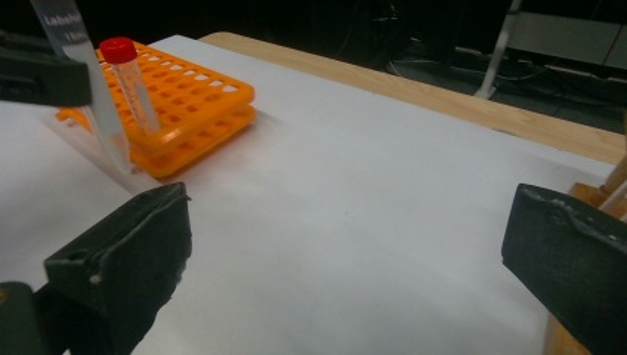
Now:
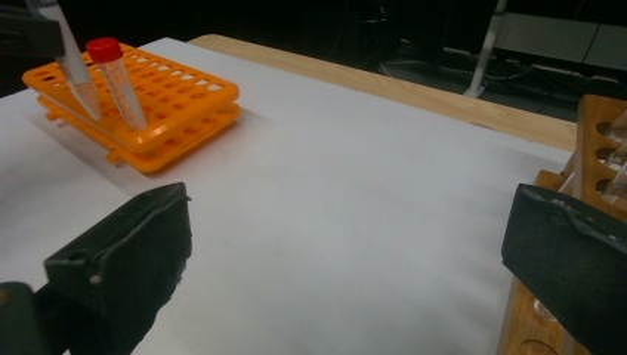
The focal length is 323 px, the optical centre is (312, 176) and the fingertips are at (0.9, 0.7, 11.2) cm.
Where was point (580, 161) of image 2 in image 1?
out of view
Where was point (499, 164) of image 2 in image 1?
[527, 175]
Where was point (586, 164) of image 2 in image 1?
out of view
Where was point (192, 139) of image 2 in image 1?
[207, 143]
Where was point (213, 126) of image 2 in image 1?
[228, 129]
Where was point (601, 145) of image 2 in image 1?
out of view
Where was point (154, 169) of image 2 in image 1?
[167, 174]
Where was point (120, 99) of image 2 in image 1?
[133, 102]
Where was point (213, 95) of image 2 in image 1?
[228, 97]
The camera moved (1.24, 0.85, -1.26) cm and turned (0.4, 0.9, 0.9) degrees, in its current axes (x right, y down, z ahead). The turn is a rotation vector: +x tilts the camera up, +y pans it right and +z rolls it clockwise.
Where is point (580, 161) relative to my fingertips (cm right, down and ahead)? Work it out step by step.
Match in image 1: out of view, so can't triangulate
Depth by eye ≈ 17.2 cm
Right of the camera = (x - centre x) × depth / focal length = (580 - 312) × 17.2 / 323 = 14.3 cm
Down from the camera = (y - centre y) × depth / focal length = (161 - 176) × 17.2 / 323 = -0.8 cm
Offset = (right, down, depth) - fingertips = (14.3, -0.8, 17.2) - (0.9, 0.7, 11.2) = (13.4, -1.5, 6.0) cm
If I closed now, would that point be between the fingertips? no
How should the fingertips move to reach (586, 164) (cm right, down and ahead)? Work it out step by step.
Match in image 1: out of view, so can't triangulate
Depth by eye ≈ 16.7 cm
Right of the camera = (x - centre x) × depth / focal length = (586 - 312) × 16.7 / 323 = 14.2 cm
Down from the camera = (y - centre y) × depth / focal length = (164 - 176) × 16.7 / 323 = -0.6 cm
Offset = (right, down, depth) - fingertips = (14.2, -0.6, 16.7) - (0.9, 0.7, 11.2) = (13.3, -1.3, 5.5) cm
If I closed now, would that point be between the fingertips? no
